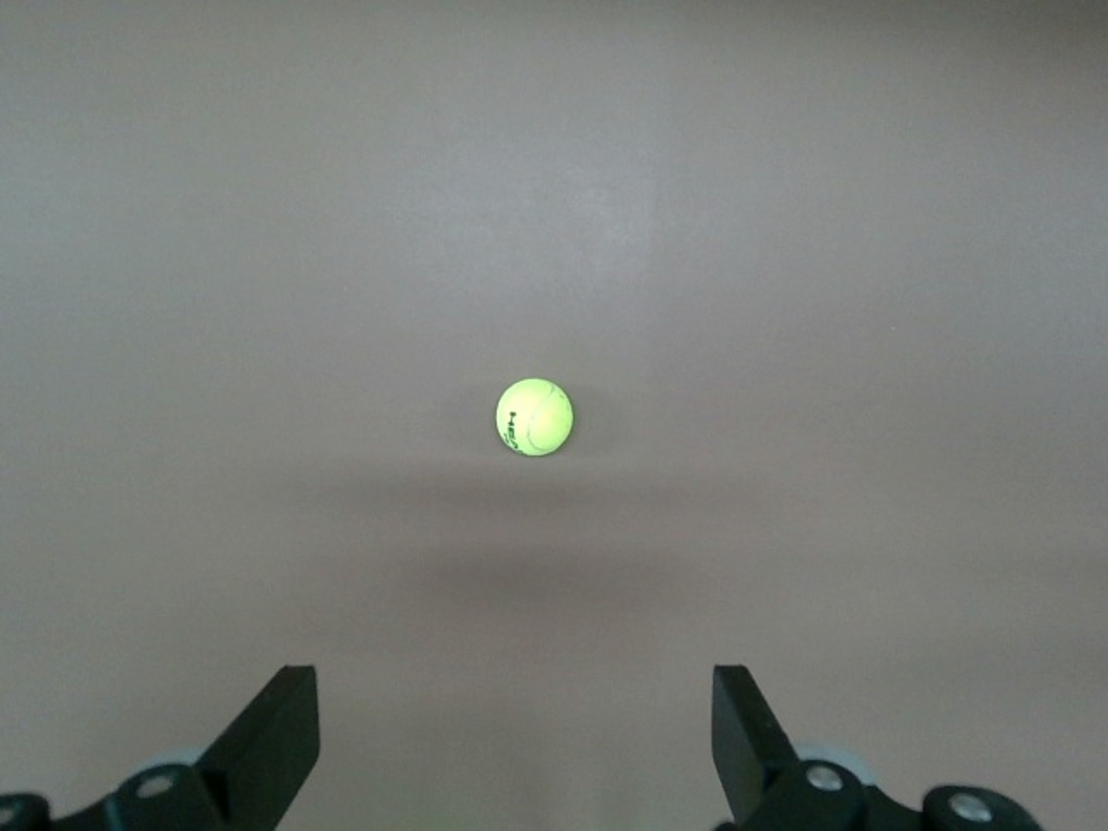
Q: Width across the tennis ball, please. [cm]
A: It measures about 6.3 cm.
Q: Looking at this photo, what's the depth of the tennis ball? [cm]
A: About 55.6 cm.
